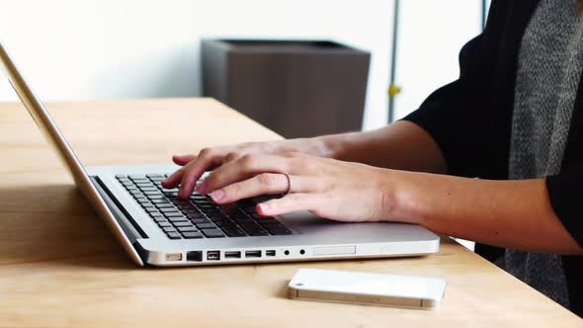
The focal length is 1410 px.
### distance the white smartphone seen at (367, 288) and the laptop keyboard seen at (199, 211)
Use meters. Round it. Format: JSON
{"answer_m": 0.20}

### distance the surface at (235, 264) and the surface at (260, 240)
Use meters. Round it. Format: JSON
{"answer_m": 0.03}

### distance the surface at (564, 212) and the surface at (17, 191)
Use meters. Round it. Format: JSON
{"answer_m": 0.47}

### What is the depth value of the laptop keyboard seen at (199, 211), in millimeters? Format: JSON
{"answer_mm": 1111}

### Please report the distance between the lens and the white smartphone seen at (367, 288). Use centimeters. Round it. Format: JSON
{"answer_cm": 97}

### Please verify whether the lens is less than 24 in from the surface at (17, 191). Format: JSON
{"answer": false}

